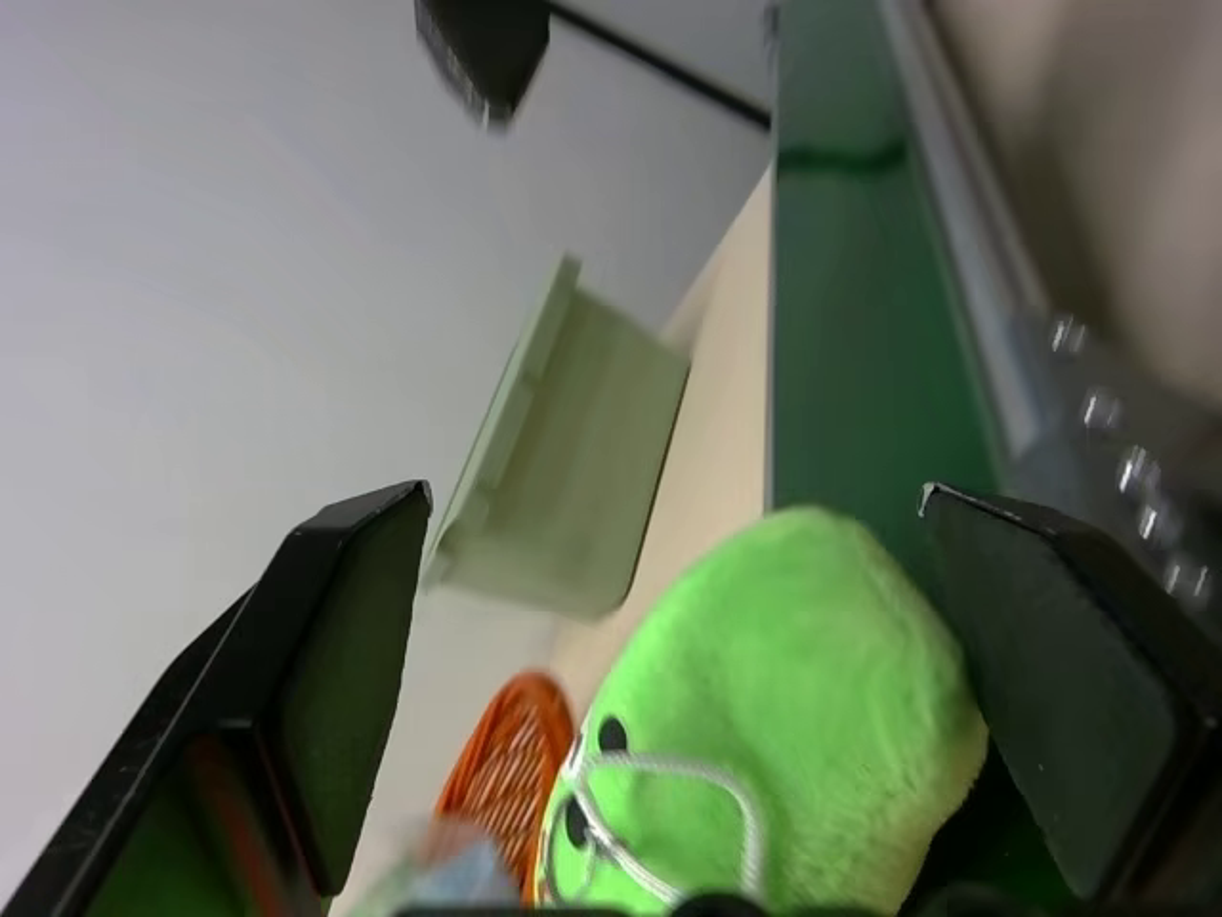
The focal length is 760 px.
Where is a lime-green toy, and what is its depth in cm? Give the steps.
Location: (778, 746)
Edge pixels: (618, 662), (926, 846)
Size in the image = sqrt((926 - 618)^2 + (846 - 662)^2) = 359 px
True size: about 5.1 cm
Distance = focal length * true size / size in the image = 760 * 5.1 / 359 = 10.8 cm
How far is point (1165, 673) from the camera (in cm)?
6.1
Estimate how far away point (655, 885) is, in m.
0.100
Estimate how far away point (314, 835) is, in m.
0.066
